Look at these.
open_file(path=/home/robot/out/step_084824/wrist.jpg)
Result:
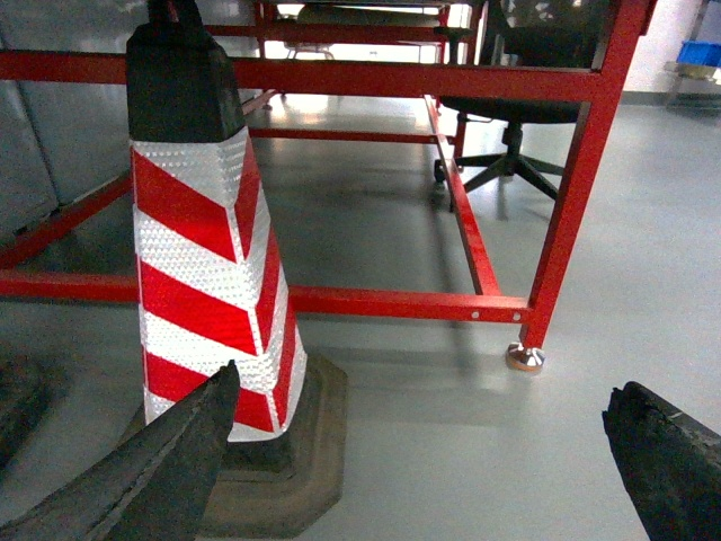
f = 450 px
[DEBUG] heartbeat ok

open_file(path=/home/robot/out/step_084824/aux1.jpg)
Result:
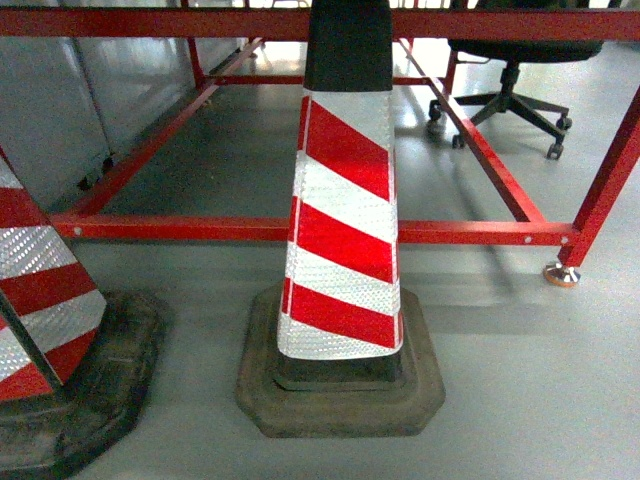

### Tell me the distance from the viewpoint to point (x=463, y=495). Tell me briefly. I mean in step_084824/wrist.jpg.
70.6 centimetres or so.

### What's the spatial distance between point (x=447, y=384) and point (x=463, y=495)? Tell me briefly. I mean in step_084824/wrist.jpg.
roughly 23.7 centimetres

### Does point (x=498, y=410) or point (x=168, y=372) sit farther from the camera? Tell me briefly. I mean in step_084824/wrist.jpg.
Point (x=498, y=410) is the more distant one.

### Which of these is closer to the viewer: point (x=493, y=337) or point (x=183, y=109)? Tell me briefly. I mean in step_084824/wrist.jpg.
Point (x=183, y=109) is closer.

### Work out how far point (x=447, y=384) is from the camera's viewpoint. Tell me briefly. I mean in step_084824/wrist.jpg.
Looks like 90.5 centimetres.

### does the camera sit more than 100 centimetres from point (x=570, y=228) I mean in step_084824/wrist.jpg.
no

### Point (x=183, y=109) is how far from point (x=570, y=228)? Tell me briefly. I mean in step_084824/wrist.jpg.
About 63.0 centimetres apart.

